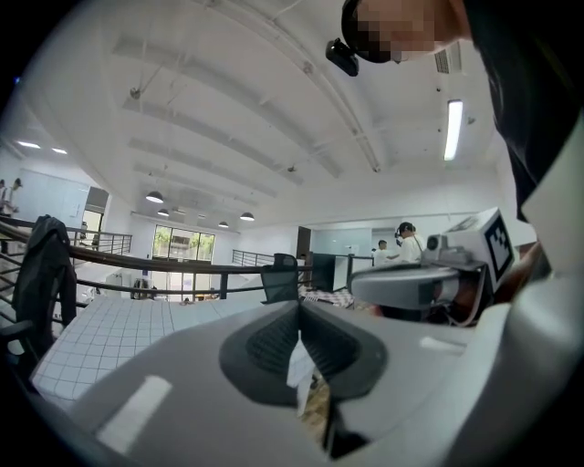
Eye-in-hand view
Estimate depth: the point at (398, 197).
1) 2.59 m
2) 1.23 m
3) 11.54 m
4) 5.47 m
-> 1
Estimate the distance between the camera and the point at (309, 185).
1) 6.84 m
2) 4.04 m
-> 2
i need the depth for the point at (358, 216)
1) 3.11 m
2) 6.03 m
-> 1
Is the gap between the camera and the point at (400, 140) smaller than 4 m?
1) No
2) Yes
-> 2
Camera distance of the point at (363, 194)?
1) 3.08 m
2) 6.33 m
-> 1
